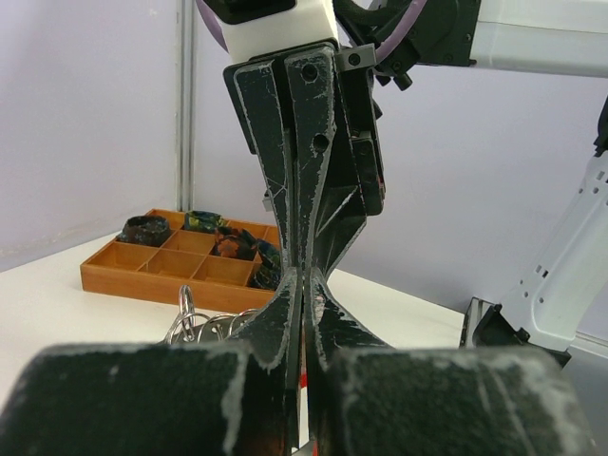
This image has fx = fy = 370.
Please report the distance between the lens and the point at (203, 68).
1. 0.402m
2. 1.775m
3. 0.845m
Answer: 3
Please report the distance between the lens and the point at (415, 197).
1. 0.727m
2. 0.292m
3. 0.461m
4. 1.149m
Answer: 1
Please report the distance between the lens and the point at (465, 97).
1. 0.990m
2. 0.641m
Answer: 2
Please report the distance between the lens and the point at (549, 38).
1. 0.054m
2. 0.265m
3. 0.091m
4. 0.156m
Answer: 2
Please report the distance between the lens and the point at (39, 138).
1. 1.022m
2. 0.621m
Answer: 2
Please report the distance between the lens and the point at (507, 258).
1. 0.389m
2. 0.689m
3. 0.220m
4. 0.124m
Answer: 2
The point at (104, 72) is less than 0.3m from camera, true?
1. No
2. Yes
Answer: 1
